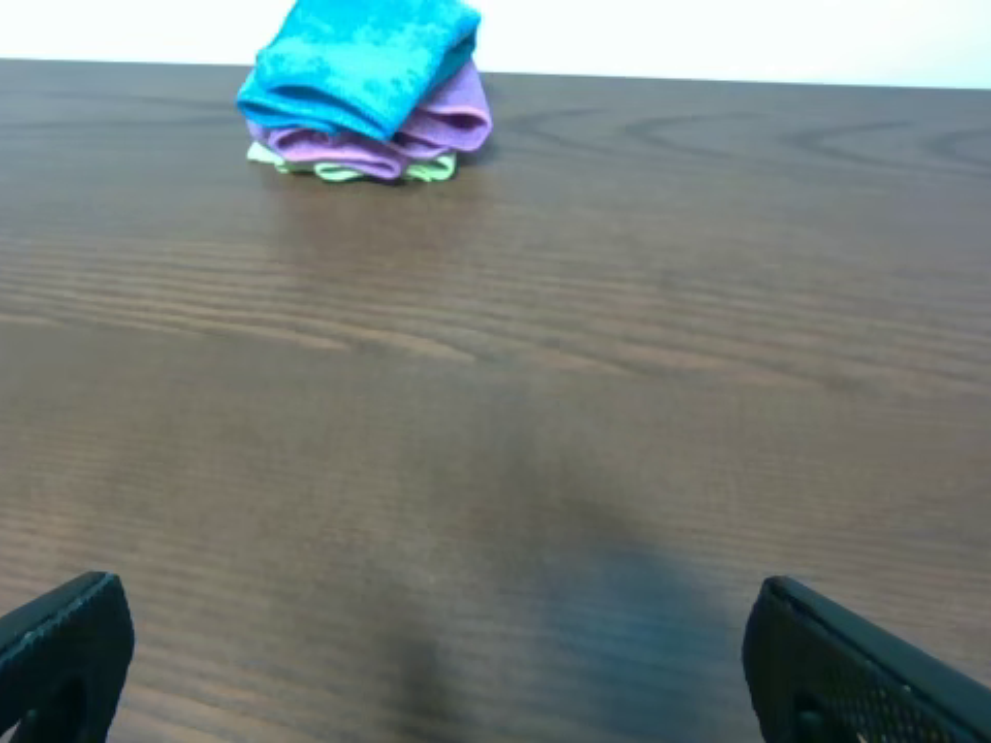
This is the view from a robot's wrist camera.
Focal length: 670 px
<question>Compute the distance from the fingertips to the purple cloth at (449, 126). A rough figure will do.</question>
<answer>approximately 38 cm</answer>
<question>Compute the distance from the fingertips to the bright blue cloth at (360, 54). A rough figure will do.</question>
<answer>approximately 37 cm</answer>
